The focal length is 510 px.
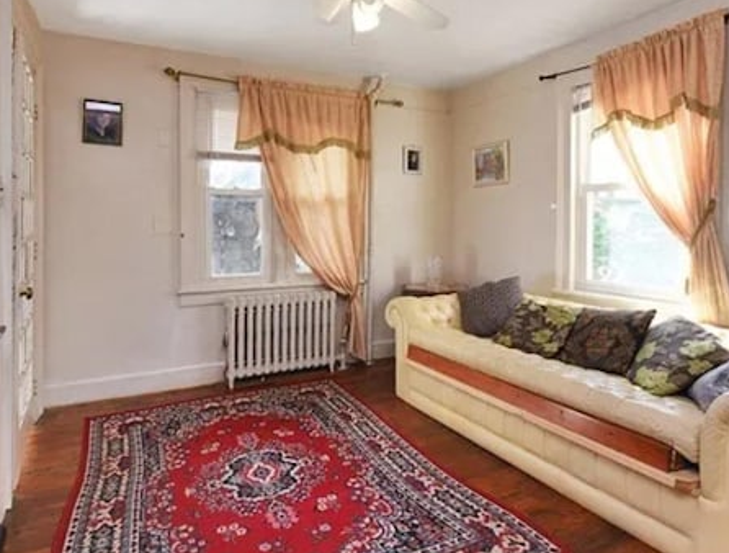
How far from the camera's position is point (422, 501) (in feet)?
7.60

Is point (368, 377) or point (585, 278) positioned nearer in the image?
point (585, 278)

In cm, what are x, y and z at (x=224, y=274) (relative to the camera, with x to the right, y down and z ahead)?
(-105, -3, 391)

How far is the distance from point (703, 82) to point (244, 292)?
3.21 meters

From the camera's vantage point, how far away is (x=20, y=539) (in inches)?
83.0

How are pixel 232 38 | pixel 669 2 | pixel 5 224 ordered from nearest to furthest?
pixel 5 224
pixel 669 2
pixel 232 38

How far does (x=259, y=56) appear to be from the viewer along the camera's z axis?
3.70 metres

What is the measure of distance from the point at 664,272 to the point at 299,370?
2.67 m

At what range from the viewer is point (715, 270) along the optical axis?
2594 mm

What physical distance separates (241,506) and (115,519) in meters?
0.50

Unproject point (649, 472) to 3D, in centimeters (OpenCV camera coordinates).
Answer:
(106, 72, 196)

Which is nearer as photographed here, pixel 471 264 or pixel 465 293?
pixel 465 293

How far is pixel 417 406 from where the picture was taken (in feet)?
11.2

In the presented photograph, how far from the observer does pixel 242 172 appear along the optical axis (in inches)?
153

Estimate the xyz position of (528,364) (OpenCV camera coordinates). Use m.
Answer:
(0.84, 0.44, 2.65)

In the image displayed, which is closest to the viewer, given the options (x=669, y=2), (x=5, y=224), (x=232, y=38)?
(x=5, y=224)

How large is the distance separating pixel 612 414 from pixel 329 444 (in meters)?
1.45

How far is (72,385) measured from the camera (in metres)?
3.50

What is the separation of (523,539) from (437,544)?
337 mm

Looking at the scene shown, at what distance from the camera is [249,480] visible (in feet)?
8.20

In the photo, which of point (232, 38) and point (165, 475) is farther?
point (232, 38)

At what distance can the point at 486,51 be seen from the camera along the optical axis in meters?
3.52

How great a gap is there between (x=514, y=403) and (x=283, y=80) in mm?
2854
